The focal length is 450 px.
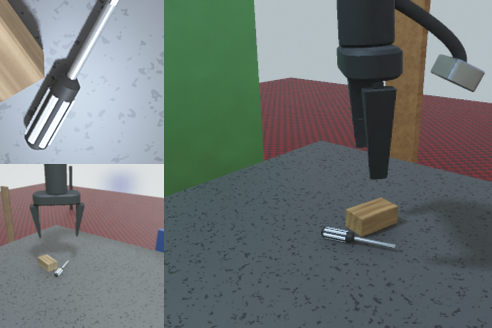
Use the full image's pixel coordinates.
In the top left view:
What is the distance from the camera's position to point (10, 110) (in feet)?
0.730

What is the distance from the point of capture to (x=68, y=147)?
0.778ft

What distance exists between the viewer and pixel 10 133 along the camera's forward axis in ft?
0.753

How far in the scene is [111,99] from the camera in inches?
8.84
